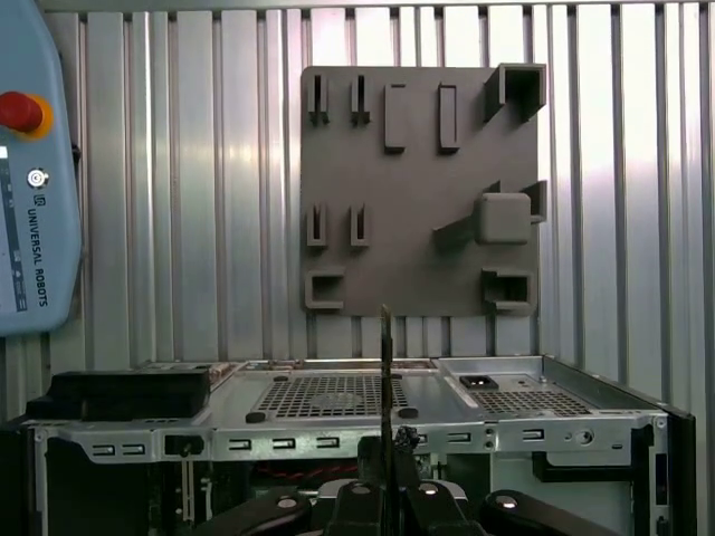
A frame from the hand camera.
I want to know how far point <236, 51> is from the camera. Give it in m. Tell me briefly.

From the viewpoint of this photo, point <236, 51> is 0.390 metres away.

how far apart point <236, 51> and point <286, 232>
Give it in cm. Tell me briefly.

Measured point to point, point <236, 51> and point <286, 232> are 16.7 centimetres apart.

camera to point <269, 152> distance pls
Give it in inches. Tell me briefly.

In camera coordinates, point <269, 152> has a depth of 15.3 inches.

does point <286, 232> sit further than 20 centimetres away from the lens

yes

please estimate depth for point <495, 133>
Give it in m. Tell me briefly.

Point <495, 133> appears at a camera distance of 0.384 metres.

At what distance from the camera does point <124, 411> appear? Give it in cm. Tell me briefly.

Measured from the camera, point <124, 411> is 23.6 centimetres away.

